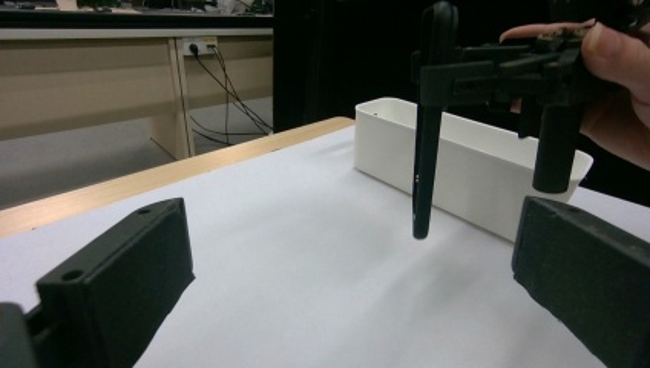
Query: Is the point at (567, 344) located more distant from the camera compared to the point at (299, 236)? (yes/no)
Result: no
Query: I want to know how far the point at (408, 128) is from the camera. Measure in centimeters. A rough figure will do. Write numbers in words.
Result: forty-one centimetres
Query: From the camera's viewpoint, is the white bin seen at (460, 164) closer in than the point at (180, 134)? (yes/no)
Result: yes
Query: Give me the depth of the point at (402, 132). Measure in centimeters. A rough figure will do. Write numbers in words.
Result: forty-two centimetres
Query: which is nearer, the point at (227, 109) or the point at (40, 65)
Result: the point at (40, 65)
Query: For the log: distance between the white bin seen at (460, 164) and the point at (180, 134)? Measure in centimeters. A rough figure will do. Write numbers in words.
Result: one hundred sixty-six centimetres
